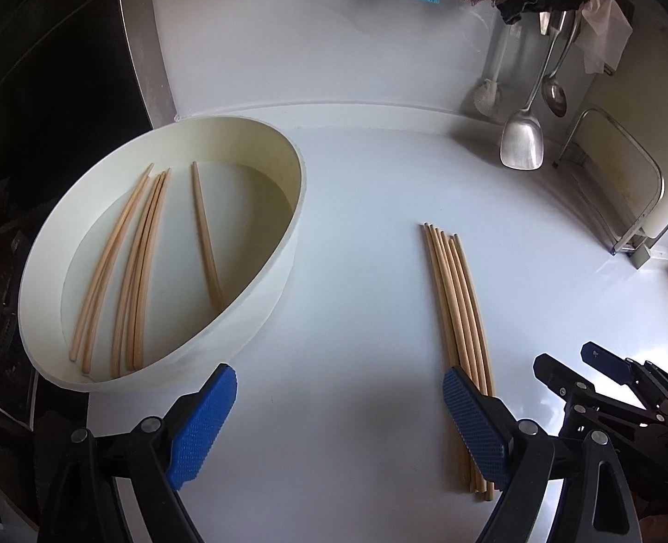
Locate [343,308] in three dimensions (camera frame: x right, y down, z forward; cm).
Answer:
(0.8, 2.9, 22.1)

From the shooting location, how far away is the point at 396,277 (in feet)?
0.79

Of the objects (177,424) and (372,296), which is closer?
(177,424)

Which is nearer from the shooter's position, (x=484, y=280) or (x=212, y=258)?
(x=212, y=258)

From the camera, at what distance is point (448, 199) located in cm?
30.3

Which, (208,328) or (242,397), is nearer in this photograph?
(208,328)

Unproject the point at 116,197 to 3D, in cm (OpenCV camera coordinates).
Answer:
(-26.2, -9.4, 26.2)

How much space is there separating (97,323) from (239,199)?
174 millimetres

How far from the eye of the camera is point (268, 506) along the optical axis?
0.14m

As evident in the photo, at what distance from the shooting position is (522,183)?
1.129ft

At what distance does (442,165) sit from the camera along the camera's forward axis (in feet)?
1.12

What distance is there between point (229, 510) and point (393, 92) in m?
0.50

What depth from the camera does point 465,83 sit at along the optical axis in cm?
32.9

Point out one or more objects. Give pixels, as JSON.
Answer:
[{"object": "round white basin", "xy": [274, 277]}]

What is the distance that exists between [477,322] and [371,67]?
35.2 centimetres

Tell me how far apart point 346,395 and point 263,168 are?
225 millimetres

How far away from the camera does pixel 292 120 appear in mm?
374

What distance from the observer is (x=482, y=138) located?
1.298 feet
